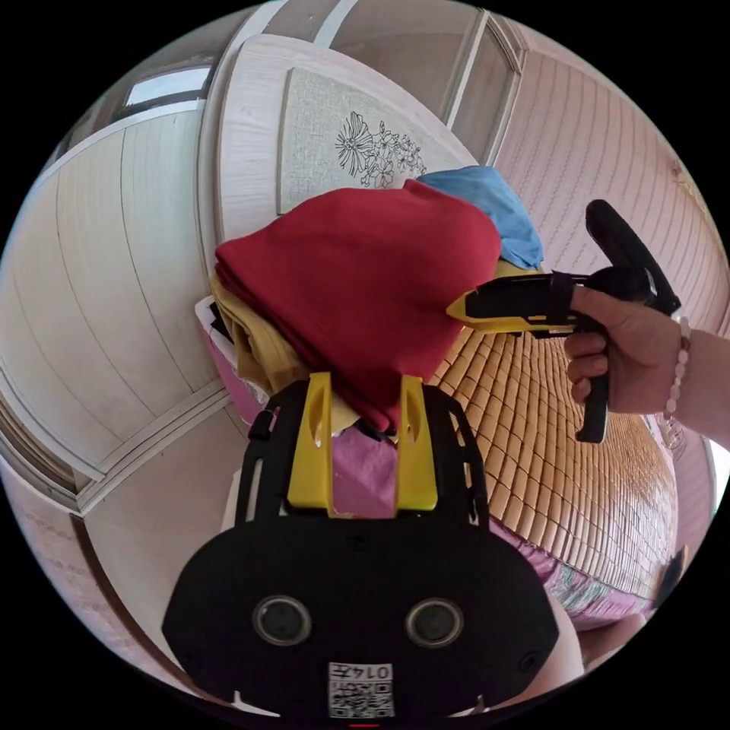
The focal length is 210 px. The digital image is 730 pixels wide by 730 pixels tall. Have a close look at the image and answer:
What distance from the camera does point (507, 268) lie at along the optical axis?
411mm
